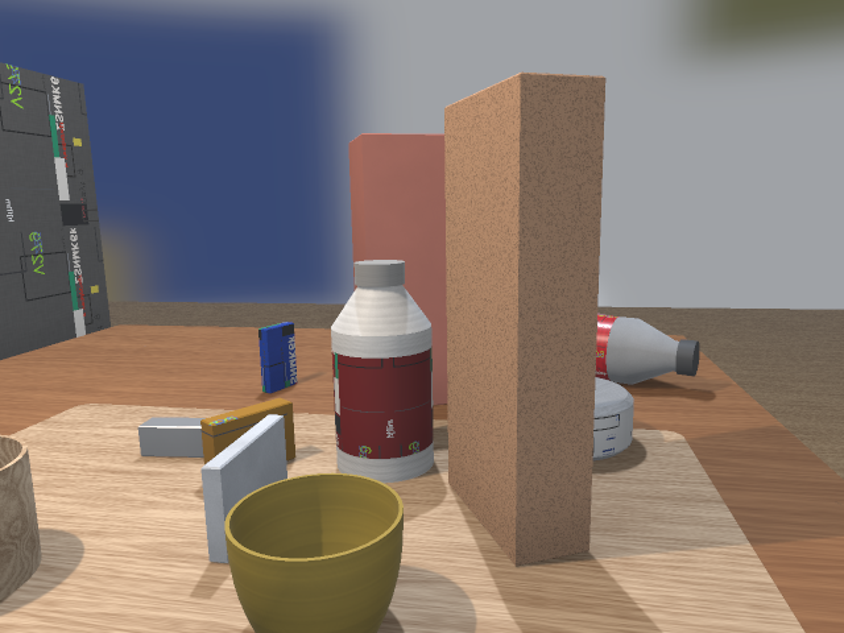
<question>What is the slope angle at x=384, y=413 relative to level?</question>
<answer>About 90°</answer>
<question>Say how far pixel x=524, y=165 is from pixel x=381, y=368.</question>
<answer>About 5.9 in</answer>
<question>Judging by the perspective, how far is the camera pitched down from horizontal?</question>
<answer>About 10°</answer>
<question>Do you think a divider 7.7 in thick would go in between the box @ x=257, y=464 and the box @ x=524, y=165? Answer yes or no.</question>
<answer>No</answer>
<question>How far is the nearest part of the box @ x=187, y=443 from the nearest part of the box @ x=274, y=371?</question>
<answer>About 4.8 in</answer>
